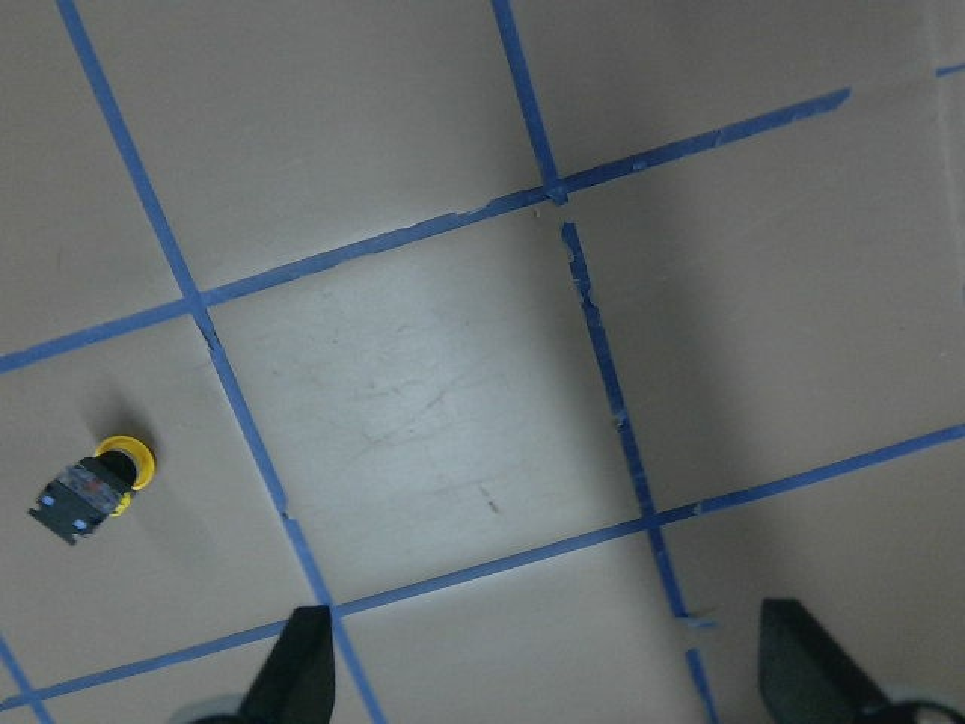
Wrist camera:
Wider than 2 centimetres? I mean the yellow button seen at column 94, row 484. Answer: yes
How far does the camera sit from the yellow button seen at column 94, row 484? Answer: 41.5 centimetres
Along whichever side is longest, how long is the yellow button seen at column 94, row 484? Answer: 7.9 centimetres
